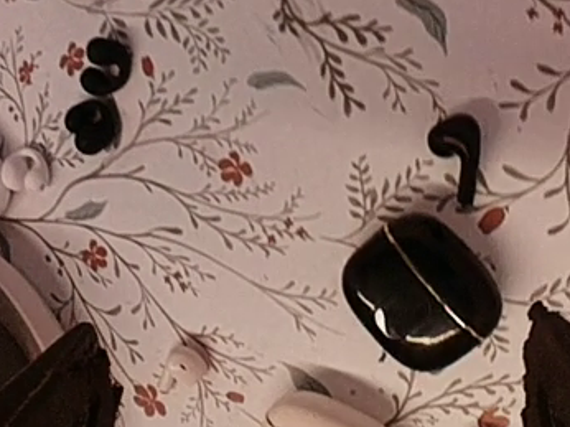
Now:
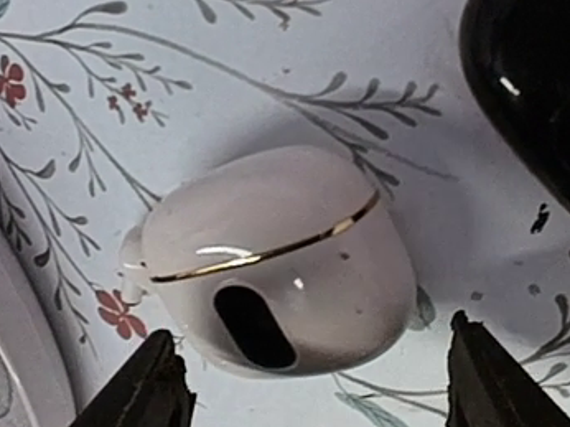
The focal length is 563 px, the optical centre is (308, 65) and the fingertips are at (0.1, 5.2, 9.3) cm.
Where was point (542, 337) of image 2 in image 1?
[386, 416]
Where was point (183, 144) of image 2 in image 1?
[207, 306]
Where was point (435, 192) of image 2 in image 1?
[333, 340]
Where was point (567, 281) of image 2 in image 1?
[397, 387]
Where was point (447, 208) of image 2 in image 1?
[339, 348]
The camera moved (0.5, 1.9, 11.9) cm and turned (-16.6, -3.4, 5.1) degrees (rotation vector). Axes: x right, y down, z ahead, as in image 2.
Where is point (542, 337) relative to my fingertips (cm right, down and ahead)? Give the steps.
Same point in image 1: (386, 416)
Lens distortion: too large to triangulate
Depth ≈ 9.6 cm
Right of the camera ≈ 4.6 cm
Down from the camera ≈ 5.4 cm
Offset = (right, down, depth) - fingertips = (4.6, 5.4, 9.6) - (0.1, 5.2, 9.3) = (4.5, 0.2, 0.3) cm
Between the fingers? maybe
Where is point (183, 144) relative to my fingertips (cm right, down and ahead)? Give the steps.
Same point in image 1: (207, 306)
Lens distortion: too large to triangulate
Depth ≈ 12.2 cm
Right of the camera = (x - centre x) * depth / focal length = (183 - 308) * 12.2 / 563 = -2.7 cm
Down from the camera = (y - centre y) * depth / focal length = (144 - 65) * 12.2 / 563 = 1.7 cm
Offset = (right, down, depth) - fingertips = (-2.7, 1.7, 12.2) - (0.1, 5.2, 9.3) = (-2.8, -3.5, 2.9) cm
Between the fingers? no
